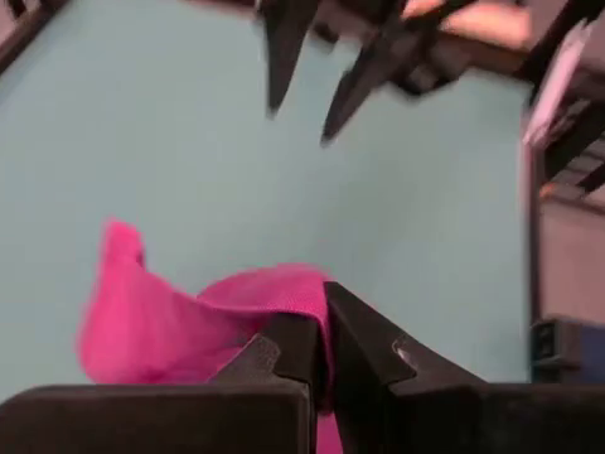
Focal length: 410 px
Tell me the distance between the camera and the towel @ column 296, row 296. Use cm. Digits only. 9
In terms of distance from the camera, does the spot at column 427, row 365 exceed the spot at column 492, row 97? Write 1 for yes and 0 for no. 0
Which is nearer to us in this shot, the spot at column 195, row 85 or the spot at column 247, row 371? spot at column 247, row 371
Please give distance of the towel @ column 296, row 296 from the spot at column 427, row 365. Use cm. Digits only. 4
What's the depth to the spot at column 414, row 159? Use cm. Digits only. 58
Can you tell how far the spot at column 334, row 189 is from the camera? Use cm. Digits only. 53
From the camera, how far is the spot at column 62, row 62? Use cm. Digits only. 57
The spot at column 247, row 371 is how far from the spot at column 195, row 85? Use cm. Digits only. 59
